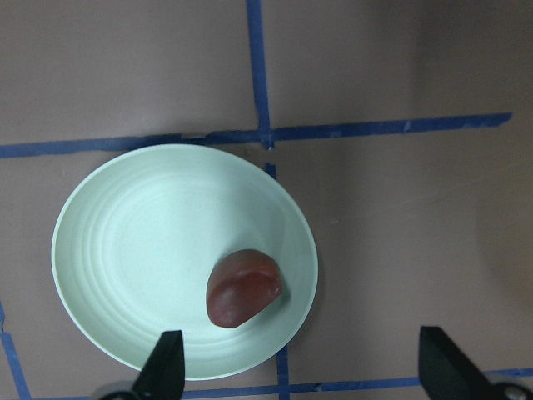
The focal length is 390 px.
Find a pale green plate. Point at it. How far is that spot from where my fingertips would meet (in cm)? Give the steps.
Where the fingertips would meet: pixel (298, 340), depth ≈ 16.0 cm
Pale green plate: pixel (145, 228), depth ≈ 30.8 cm
Ahead = object depth − fingertip depth = 30.8 − 16.0 = 14.8 cm
Right of the fingertips ≈ -11.1 cm
Down from the fingertips ≈ -3.6 cm
Straight-line distance = √(ahead² + right² + down²) = √(14.8² + (-11.1)² + (-3.6)²) = 18.8 cm
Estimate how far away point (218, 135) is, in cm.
29.1
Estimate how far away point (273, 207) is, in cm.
29.7
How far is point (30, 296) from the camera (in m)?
0.33
